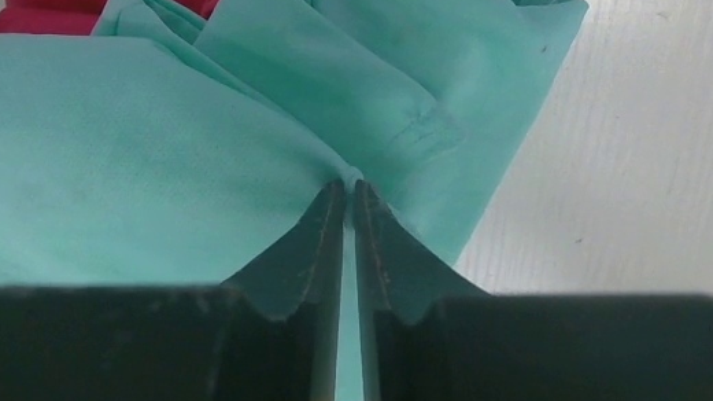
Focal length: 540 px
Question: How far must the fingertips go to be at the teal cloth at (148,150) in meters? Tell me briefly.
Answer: Around 0.063 metres to the teal cloth at (148,150).

